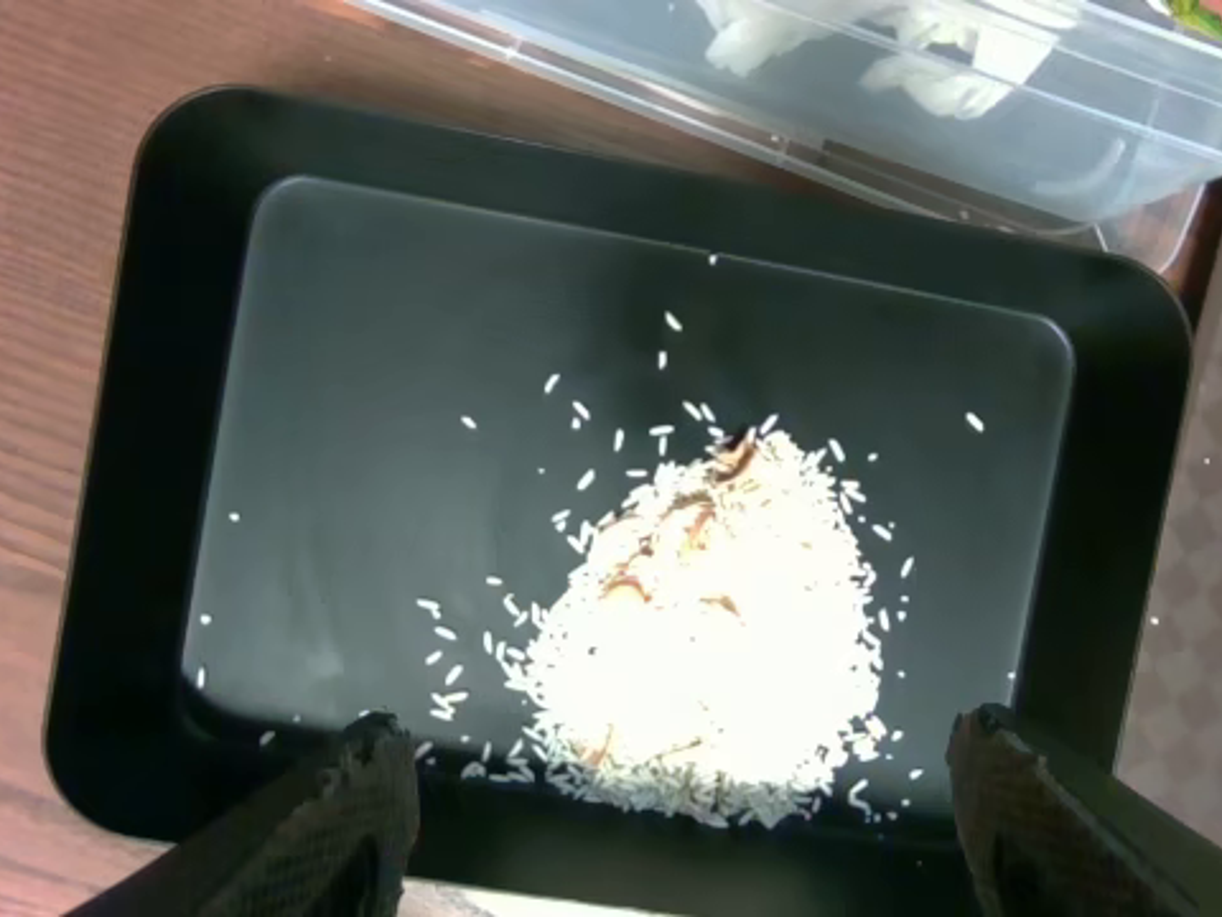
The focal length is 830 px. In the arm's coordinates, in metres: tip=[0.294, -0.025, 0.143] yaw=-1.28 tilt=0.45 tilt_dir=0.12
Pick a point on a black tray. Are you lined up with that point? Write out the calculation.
Black tray: pixel (383, 266)
Spot straight below the gripper: (630, 570)
Error right in the picture ≈ -0.073 m
Error up in the picture ≈ 0.088 m
Picture right, in the arm's axes = (cos(yaw), sin(yaw)) = (cos(-1.28), sin(-1.28)) = (0.287, -0.958)
Picture up, in the arm's axes = (-sin(yaw), cos(yaw)) = (0.958, 0.287)
Move = error right × picture right + error up × picture up = -0.073 × (0.287, -0.958) + 0.088 × (0.958, 0.287) = (0.063, 0.095) m
New position = tip + move = (0.294, -0.025) + (0.063, 0.095) = (0.357, 0.070) m
Length of the move = √(0.063² + 0.095²) = 0.114 m
Lined up (within 0.02 m)? 0.114 ≥ 0.02, so no
